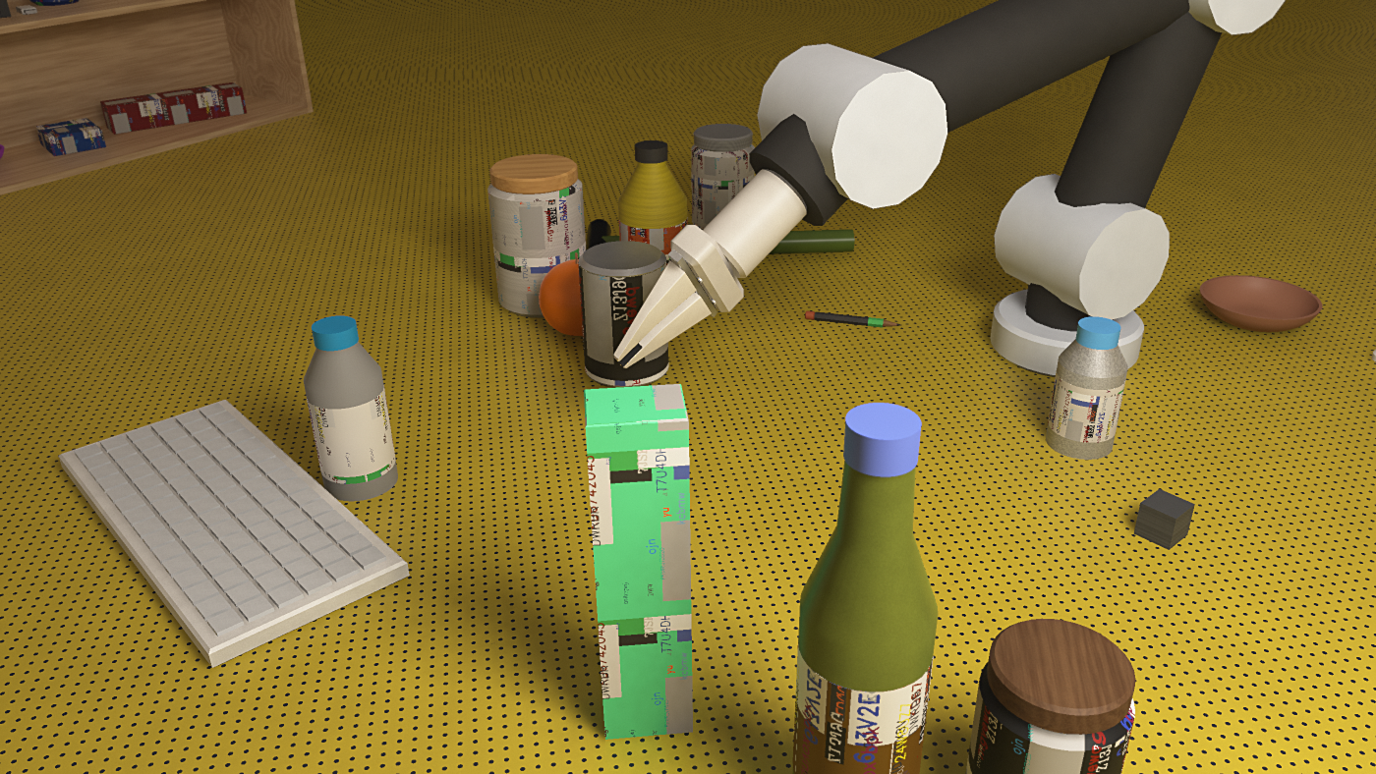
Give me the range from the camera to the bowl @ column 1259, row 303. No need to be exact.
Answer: About 1093 mm
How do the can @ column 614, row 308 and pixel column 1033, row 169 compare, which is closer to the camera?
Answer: The can @ column 614, row 308
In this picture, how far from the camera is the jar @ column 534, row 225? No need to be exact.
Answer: About 1046 mm
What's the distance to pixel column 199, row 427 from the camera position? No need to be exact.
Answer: About 881 mm
